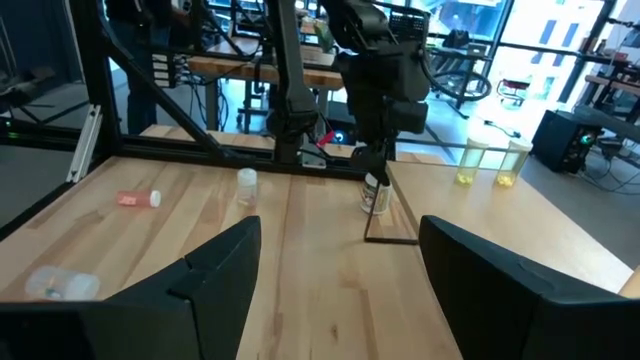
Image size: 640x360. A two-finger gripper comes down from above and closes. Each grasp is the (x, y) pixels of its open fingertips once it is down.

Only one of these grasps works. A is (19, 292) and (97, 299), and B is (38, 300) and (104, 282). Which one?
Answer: A

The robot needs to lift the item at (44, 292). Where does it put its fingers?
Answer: [[52, 308], [78, 270]]

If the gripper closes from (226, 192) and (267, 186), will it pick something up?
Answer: Yes

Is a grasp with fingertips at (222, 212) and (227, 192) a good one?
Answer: No

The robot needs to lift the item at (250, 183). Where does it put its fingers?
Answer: [[231, 187], [262, 188]]

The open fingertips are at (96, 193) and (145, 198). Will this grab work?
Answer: No

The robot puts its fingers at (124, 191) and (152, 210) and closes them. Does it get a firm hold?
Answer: No

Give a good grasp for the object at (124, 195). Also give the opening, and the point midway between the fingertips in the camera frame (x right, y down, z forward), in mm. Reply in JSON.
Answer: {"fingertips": [[113, 197], [162, 203]], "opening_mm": 82, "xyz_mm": [-298, 39, 533]}

